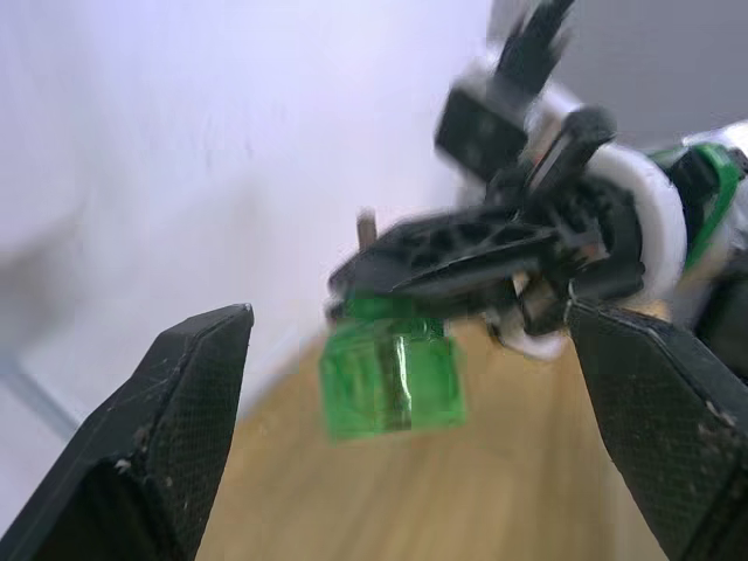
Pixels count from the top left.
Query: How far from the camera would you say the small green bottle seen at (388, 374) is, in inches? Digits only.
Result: 4.6
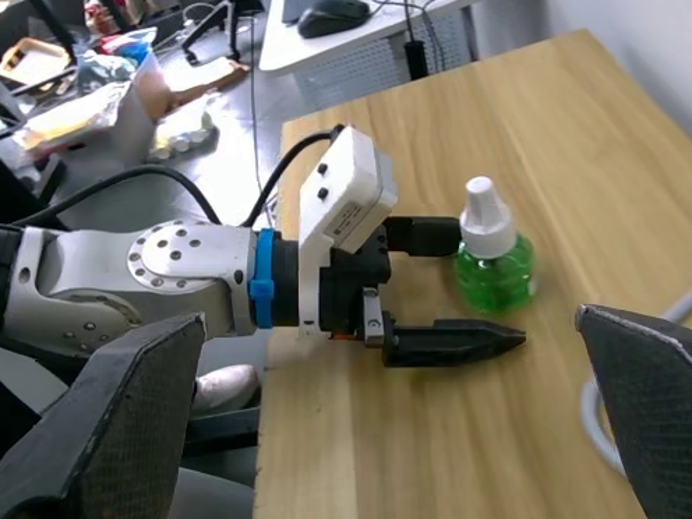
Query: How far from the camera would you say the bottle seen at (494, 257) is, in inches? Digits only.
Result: 10.9
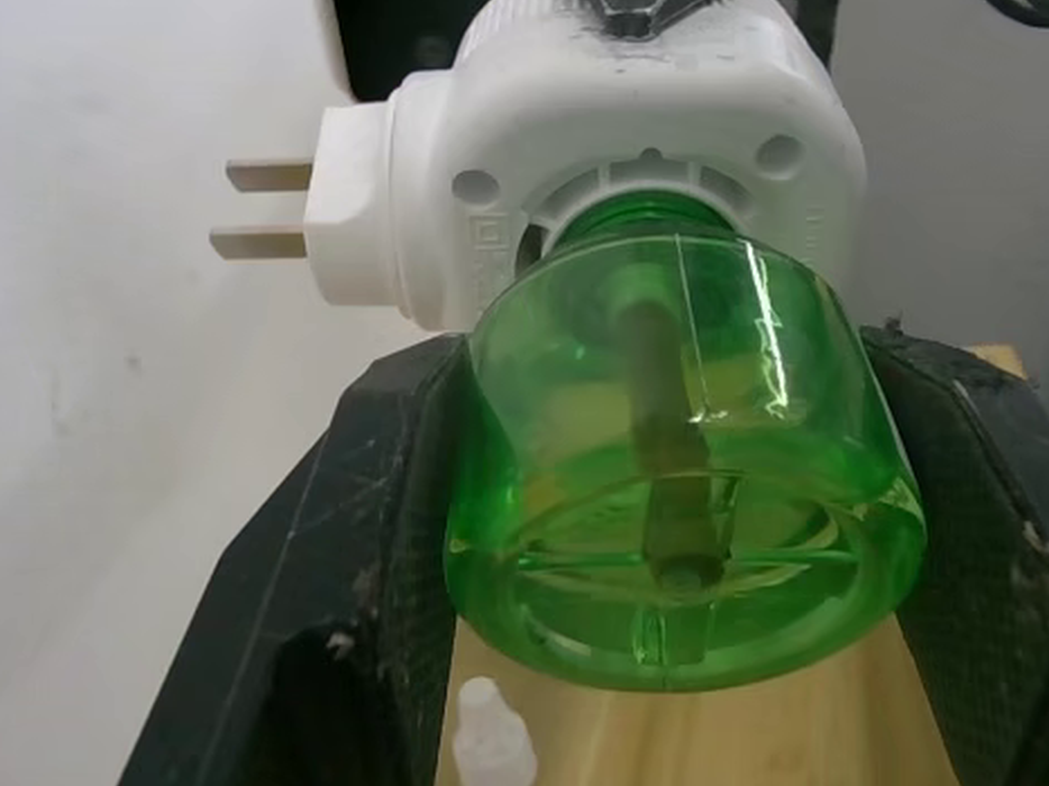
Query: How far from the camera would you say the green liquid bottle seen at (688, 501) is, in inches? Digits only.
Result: 2.9
